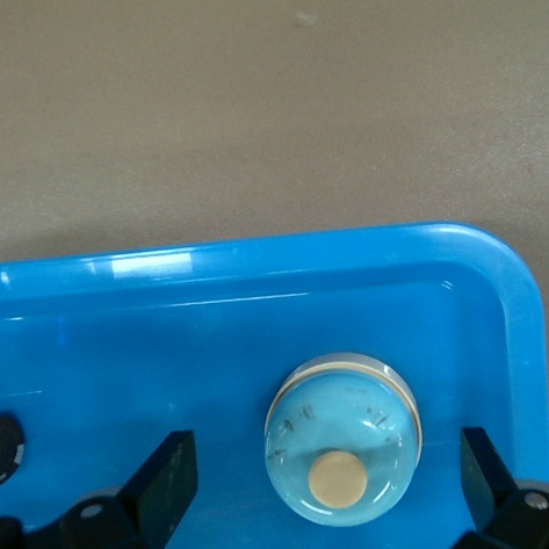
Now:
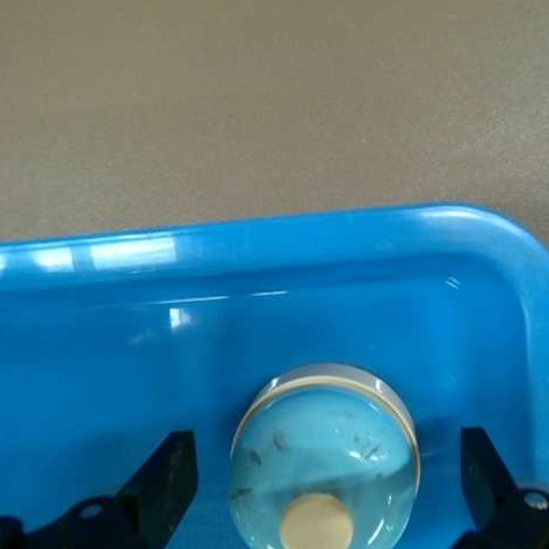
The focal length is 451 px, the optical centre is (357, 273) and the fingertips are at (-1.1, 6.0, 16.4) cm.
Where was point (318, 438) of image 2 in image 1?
[339, 409]
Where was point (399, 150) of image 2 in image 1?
[403, 176]
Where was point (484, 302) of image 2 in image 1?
[473, 302]
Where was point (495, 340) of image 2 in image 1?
[482, 334]
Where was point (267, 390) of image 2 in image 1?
[294, 374]
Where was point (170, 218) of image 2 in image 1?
[214, 233]
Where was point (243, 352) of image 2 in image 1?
[273, 343]
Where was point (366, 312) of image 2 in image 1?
[376, 310]
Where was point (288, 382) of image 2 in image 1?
[312, 367]
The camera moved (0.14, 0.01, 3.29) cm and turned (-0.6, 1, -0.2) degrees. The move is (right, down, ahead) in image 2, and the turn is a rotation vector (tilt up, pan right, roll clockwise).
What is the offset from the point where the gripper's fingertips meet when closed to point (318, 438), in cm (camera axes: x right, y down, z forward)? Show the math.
In image 1: (339, 409)
Lens distortion: small
Corrected for the turn = (339, 409) rotated by (0.6, -1, 0.2) degrees = (331, 404)
Disparity in y = 404 − 438 = -34 px
Pixels from centre = 404 − 273 = 131 px
Depth = (focal length × move down − pixels from centre × move ahead) ÷ disparity = (451 × 0.01 − 131 × 3.29) ÷ (-34) = (4.51 − 430.99) ÷ (-34) = -426.48 ÷ (-34) = 12.5 cm
Right of the camera = (x − centre x) × depth ÷ focal length = (318 − 357) × 12.5 ÷ 451 = -1.1 cm
Down from the camera = (y − centre y) × depth ÷ focal length = (438 − 273) × 12.5 ÷ 451 = 4.6 cm
From the fingertips = (right, down, depth) − fingertips = (-1.1, 4.6, 12.5) − (-1.1, 6.0, 16.4) = (0.0, -1.4, -3.9) cm
Between the fingers? no
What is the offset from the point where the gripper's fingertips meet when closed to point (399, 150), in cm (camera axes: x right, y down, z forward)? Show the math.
In image 1: (403, 176)
Lens distortion: small
Corrected for the turn = (403, 176) rotated by (0.6, -1, 0.2) degrees = (396, 171)
Disparity in y = 171 − 150 = 21 px
Pixels from centre = 171 − 273 = -102 px
Depth = (focal length × move down − pixels from centre × move ahead) ÷ disparity = (451 × 0.01 − (-102) × 3.29) ÷ 21 = (4.51 − (-335.58)) ÷ 21 = 340.09 ÷ 21 = 16.2 cm
Right of the camera = (x − centre x) × depth ÷ focal length = (399 − 357) × 16.2 ÷ 451 = 1.5 cm
Down from the camera = (y − centre y) × depth ÷ focal length = (150 − 273) × 16.2 ÷ 451 = -4.4 cm
From the fingertips = (right, down, depth) − fingertips = (1.5, -4.4, 16.2) − (-1.1, 6.0, 16.4) = (2.6, -10.4, -0.2) cm
Between the fingers? no
